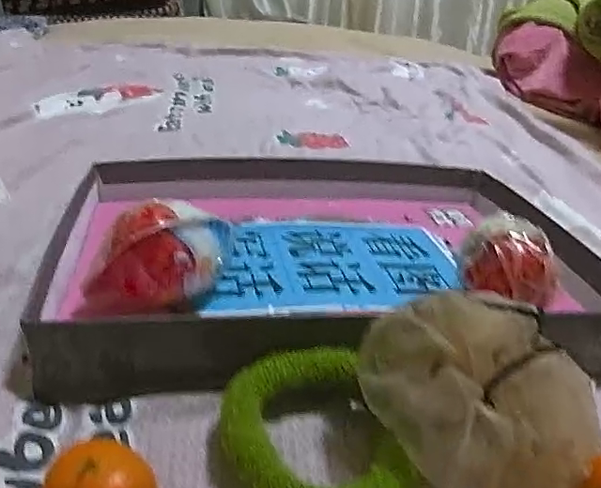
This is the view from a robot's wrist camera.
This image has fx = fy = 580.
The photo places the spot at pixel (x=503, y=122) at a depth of 76.6 cm.
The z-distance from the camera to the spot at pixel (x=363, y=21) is 279.1 cm.
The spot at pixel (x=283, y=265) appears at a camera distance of 32.6 cm.
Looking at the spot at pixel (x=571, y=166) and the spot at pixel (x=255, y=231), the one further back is the spot at pixel (x=571, y=166).
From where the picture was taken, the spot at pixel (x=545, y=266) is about 25.8 cm away.
